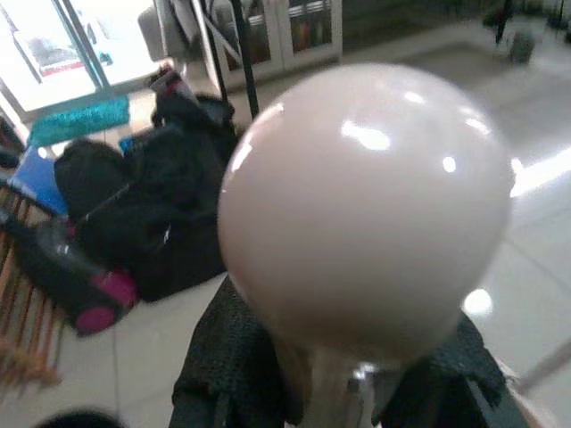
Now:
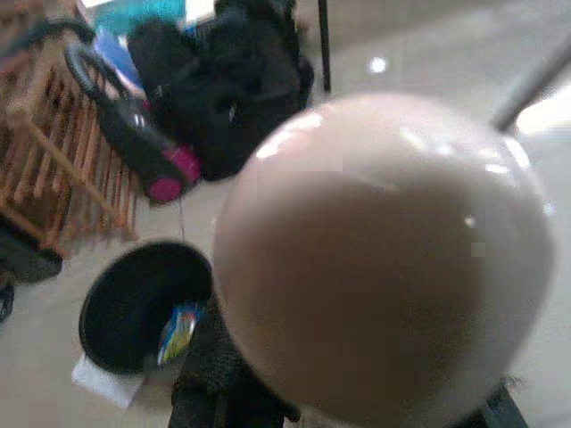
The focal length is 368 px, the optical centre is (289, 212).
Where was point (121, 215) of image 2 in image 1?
[39, 359]
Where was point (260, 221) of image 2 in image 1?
moved
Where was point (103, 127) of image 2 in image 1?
[19, 261]
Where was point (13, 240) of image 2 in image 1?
out of view
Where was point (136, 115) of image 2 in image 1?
[58, 244]
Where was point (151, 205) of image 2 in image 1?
[79, 337]
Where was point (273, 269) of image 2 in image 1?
moved
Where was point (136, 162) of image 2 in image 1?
[60, 294]
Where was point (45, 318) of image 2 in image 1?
out of view
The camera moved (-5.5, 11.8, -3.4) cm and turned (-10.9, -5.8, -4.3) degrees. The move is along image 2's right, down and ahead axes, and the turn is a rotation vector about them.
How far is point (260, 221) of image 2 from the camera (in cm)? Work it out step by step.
Same point in image 1: it moved, so can't triangulate
Estimated depth ~ 5.2 cm
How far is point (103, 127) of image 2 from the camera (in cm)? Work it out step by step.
Same point in image 1: (19, 261)
Lens distortion: small
Without the rotation = (19, 261) rotated by (10.9, 5.8, 4.3) degrees = (73, 172)
Shift in y = 172 - 127 = 45 px
Pixels from centre = 172 - 212 = -40 px
Depth = (focal length * move down - pixels from centre * move ahead) / shift = (368 * 11.8 - (-40) * (-3.4)) / 45 = (4342.4 - 136) / 45 = 4206.4 / 45 = 93.5 cm
